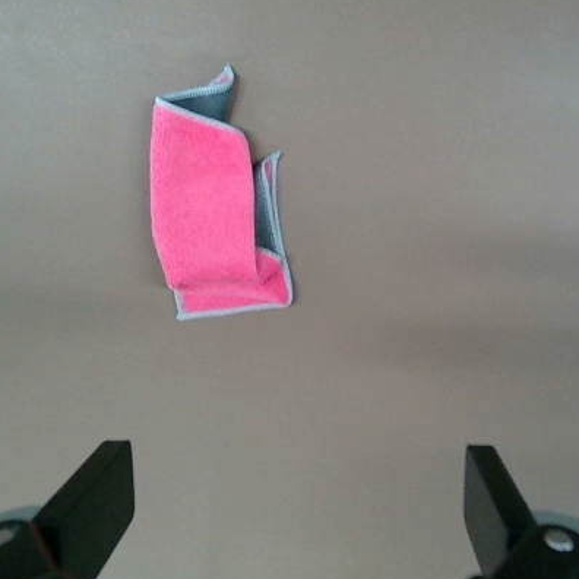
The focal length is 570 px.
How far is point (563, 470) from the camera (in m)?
0.54
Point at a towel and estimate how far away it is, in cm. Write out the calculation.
Position in the image: (215, 211)
Opposite edges: (206, 86), (227, 313)
Size in pixels = √((227 − 206)² + (313 − 86)²) = 228 px
Actual size ≈ 19.2 cm
Depth = focal length × actual size ÷ size in pixels = 570 × 19.2 ÷ 228 = 48.0 cm
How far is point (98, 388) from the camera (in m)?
0.51
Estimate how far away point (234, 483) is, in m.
0.54
